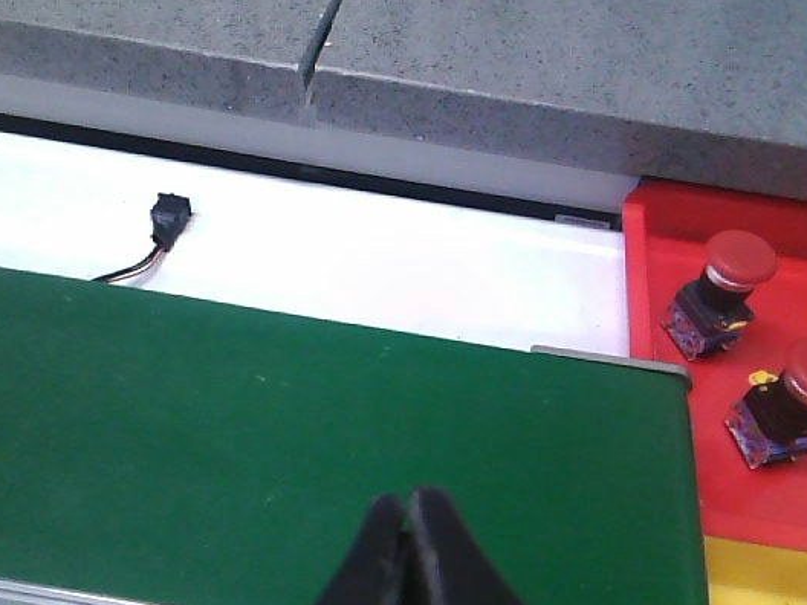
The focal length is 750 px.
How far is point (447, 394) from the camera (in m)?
0.35
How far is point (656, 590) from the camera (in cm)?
29.9
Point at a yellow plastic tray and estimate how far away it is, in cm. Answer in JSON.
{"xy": [781, 601], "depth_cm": 36.7}
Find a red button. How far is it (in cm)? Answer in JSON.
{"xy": [740, 255], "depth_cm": 40.4}
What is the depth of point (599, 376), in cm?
35.9
